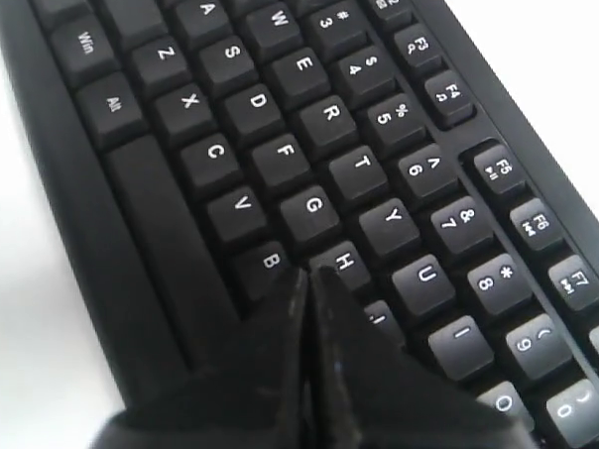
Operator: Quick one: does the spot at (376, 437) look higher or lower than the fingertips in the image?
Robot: Lower.
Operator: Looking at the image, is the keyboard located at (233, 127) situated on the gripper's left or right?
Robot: Left.
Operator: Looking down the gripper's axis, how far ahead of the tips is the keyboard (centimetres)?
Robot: Approximately 4.6 centimeters.
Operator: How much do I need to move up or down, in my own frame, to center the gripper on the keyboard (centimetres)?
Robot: 4.0 centimeters up.
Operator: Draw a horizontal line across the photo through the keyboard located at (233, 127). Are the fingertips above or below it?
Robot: Below.
